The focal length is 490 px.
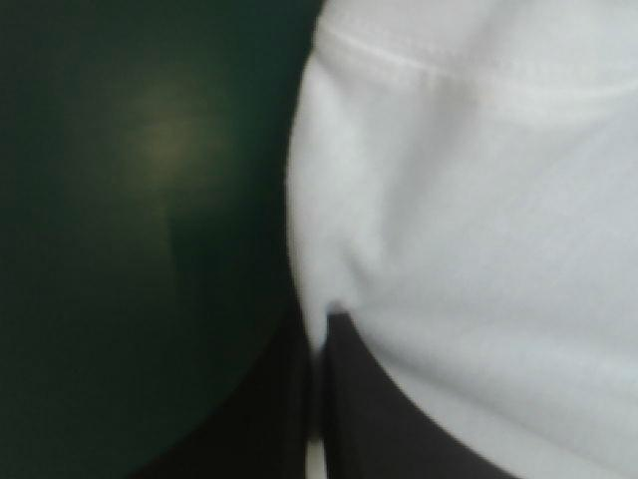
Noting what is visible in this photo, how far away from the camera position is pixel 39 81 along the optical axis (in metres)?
0.115

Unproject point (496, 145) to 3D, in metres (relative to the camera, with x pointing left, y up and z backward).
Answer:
(-0.045, 0.017, -0.121)

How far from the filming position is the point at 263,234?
12.3 cm

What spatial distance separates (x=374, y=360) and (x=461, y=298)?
4.4cm

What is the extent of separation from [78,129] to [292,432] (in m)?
0.088

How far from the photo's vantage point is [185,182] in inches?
4.74

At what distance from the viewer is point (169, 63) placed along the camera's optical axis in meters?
0.111

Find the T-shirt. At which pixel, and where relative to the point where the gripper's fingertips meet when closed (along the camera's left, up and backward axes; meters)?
(478, 200), offset (-0.039, 0.035, -0.004)

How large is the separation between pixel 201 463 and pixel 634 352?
12.3cm

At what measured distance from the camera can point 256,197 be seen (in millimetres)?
120

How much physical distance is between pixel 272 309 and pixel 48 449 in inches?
3.57

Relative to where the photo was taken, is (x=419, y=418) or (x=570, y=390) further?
(x=570, y=390)

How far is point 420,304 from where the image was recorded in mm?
126

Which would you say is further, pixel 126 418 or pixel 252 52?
pixel 126 418

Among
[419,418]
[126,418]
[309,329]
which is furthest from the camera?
[126,418]

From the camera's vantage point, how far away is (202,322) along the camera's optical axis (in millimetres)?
133

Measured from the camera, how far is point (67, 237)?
0.424 ft

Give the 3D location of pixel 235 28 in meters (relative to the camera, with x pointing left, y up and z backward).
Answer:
(0.017, 0.040, -0.107)
